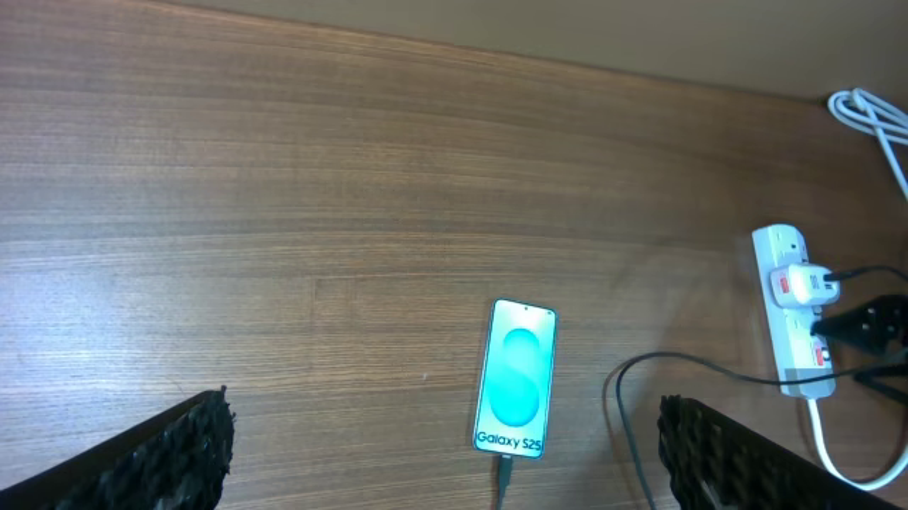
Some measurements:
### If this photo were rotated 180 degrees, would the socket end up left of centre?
yes

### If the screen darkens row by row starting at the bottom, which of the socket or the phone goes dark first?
the phone

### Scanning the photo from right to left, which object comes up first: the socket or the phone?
the socket

